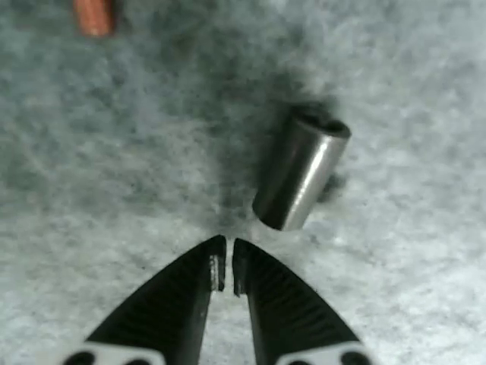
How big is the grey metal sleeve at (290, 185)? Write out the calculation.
True size: about 3.8 cm
Edges: (270, 226), (325, 117)
Apparent size = sqrt((325 - 270)^2 + (226 - 117)^2) = 122 px
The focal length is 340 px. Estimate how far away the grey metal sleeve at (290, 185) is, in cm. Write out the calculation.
Depth = focal length * true size / apparent size = 340 * 3.8 / 122 = 10.6 cm
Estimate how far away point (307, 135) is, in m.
0.094
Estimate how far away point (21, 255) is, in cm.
13.1
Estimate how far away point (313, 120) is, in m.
0.098
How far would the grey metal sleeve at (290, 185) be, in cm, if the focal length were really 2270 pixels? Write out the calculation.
Depth = focal length * true size / apparent size = 2270 * 3.8 / 122 = 70.7 cm
